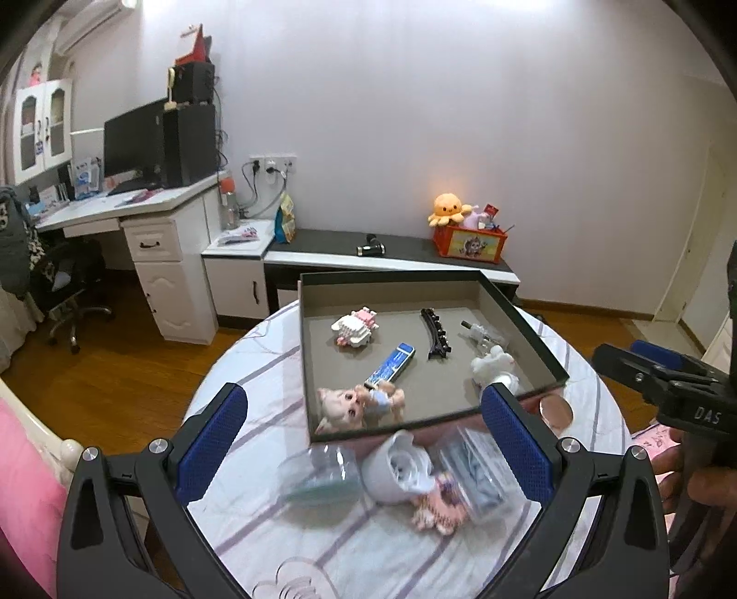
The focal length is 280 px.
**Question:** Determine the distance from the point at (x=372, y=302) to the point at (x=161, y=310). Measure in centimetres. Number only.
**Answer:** 118.7

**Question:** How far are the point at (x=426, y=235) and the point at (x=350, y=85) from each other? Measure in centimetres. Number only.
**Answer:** 87.4

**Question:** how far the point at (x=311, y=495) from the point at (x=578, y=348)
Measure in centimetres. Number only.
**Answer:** 191.6

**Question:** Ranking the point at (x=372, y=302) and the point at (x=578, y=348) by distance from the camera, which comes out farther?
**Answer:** point at (x=578, y=348)

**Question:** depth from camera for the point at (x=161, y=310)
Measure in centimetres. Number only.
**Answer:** 110.5

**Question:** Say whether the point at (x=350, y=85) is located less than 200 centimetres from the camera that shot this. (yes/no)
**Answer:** yes

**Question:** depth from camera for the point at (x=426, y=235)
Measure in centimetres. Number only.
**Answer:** 146.9

